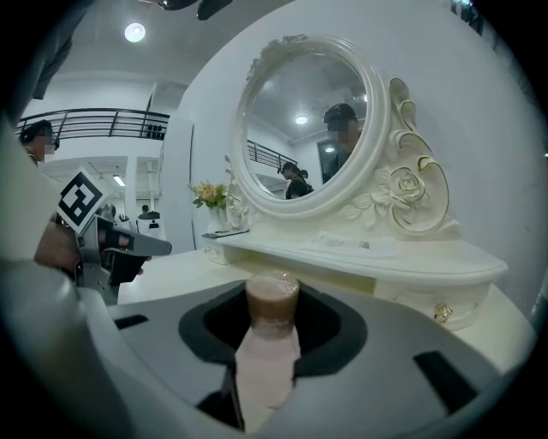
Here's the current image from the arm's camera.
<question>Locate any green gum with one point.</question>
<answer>I can't spot any green gum.</answer>
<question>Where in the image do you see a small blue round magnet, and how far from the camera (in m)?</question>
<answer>I can't tell, because I don't see any small blue round magnet.</answer>
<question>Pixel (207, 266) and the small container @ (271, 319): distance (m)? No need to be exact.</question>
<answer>Approximately 0.38 m.</answer>
